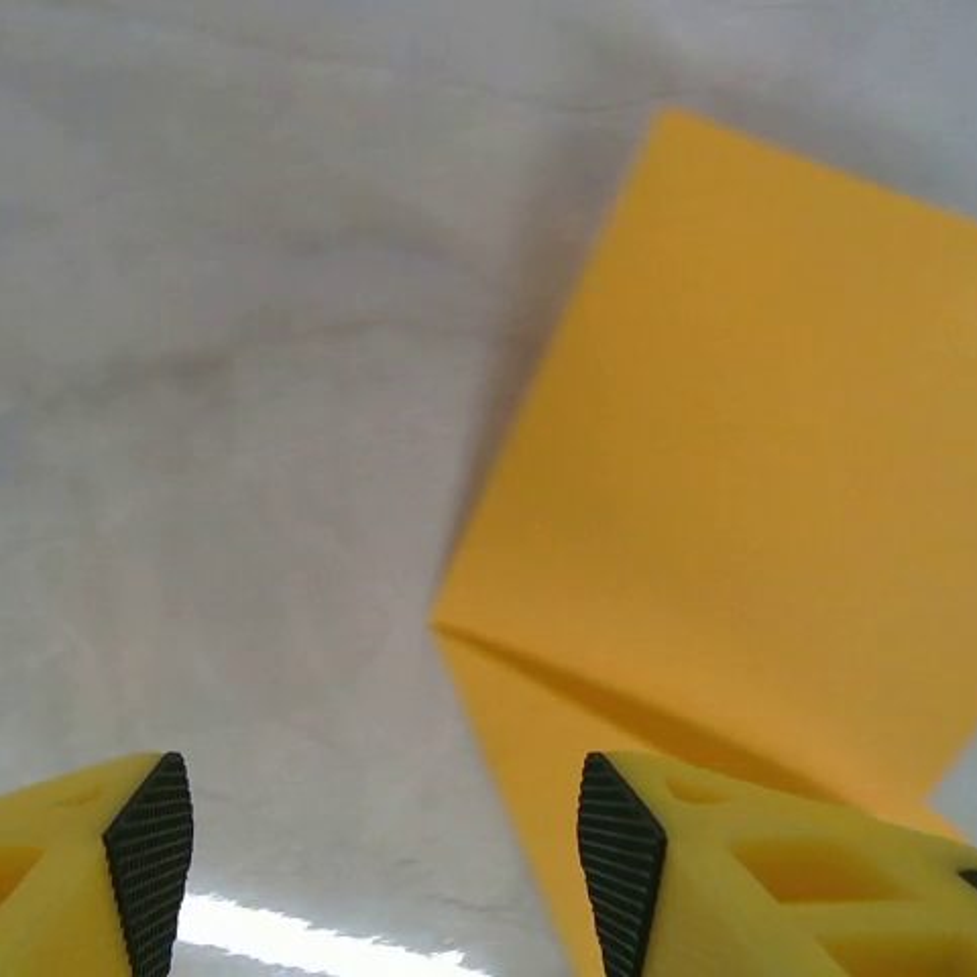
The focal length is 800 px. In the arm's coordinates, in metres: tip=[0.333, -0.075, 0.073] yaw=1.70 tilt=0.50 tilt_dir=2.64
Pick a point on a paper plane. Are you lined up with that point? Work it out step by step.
Paper plane: pixel (748, 448)
Spot straight below the gripper: (286, 669)
Gap right in the image ≈ 0.087 m
Gap up in the image ≈ 0.039 m
Image right, in the arm's axes = (cos(yaw), sin(yaw)) = (cos(1.70), sin(1.70)) = (-0.129, 0.992)
Image up, in the arm's axes = (-sin(yaw), cos(yaw)) = (-0.992, -0.129)
Move = gap right × image right + gap up × image up = 0.087 × (-0.129, 0.992) + 0.039 × (-0.992, -0.129) = (-0.050, 0.081) m
Target = tip + move = (0.333, -0.075) + (-0.050, 0.081) = (0.283, 0.006) m
Length of the move = √((-0.050)² + 0.081²) = 0.095 m
Lined up (within 0.02 m)? 0.095 ≥ 0.02, so no
